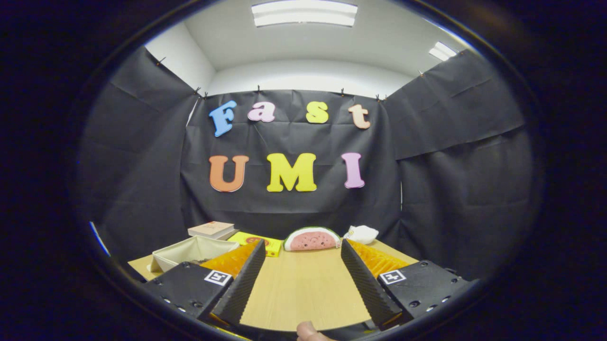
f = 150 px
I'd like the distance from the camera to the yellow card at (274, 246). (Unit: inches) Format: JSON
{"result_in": 26.9}
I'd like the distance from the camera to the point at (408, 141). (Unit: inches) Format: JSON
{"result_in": 38.4}
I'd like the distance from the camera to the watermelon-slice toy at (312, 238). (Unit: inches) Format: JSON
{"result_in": 28.3}
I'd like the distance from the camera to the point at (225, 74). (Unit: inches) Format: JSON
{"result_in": 53.1}
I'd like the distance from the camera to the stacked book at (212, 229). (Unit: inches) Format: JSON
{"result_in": 26.1}
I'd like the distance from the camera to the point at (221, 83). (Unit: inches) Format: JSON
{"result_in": 51.5}
